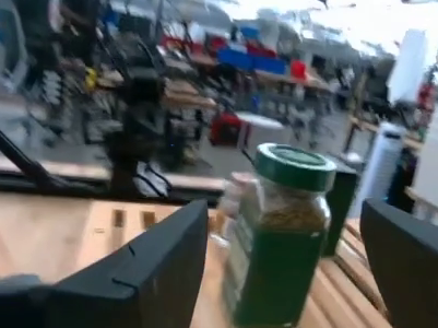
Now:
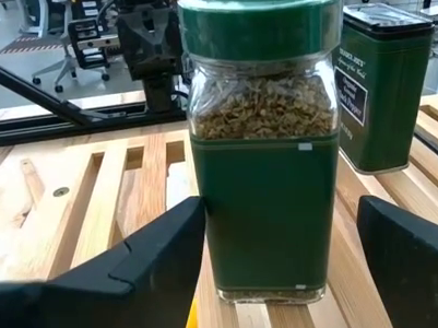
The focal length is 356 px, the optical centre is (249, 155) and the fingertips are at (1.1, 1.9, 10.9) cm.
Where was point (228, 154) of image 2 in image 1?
[275, 235]
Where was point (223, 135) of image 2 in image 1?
[277, 224]
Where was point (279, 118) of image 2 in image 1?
[305, 219]
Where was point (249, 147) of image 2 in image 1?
[287, 232]
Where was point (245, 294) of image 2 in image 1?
out of view
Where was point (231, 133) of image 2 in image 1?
[281, 224]
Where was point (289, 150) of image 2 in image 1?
[306, 235]
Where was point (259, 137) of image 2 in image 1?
[294, 227]
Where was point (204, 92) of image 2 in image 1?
[269, 199]
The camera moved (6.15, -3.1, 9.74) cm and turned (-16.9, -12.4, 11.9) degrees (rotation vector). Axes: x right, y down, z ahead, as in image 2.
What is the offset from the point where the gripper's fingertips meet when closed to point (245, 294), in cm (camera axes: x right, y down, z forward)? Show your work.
Same point in image 1: out of view, so can't triangulate
Estimated depth ≈ 12.4 cm
Right of the camera = (x - centre x) * depth / focal length = (245 - 249) * 12.4 / 356 = -0.1 cm
Down from the camera = (y - centre y) * depth / focal length = (294 - 155) * 12.4 / 356 = 4.8 cm
From the fingertips = (right, down, depth) - fingertips = (-0.1, 4.8, 12.4) - (1.1, 1.9, 10.9) = (-1.2, 2.9, 1.5) cm
If I closed now, would that point be between the fingertips? no
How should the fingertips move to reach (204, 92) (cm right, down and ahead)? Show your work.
Same point in image 1: (269, 199)
Lens distortion: small
Corrected for the turn = (269, 199) rotated by (16.9, 12.4, -11.9) degrees = (347, 79)
Disparity in x = 347 - 204 = 143 px
Pixels from centre = 347 - 249 = 98 px
Depth = (focal length * move right - pixels from centre * move ahead) / disparity = (356 * 6.15 - 98 * 9.74) / 143 = (2189.4 - 954.52) / 143 = 1234.88 / 143 = 8.6 cm
Right of the camera = (x - centre x) * depth / focal length = (204 - 249) * 8.6 / 356 = -1.1 cm
Down from the camera = (y - centre y) * depth / focal length = (92 - 155) * 8.6 / 356 = -1.5 cm
From the fingertips = (right, down, depth) - fingertips = (-1.1, -1.5, 8.6) - (1.1, 1.9, 10.9) = (-2.2, -3.4, -2.3) cm
If I closed now, would that point be between the fingertips? no
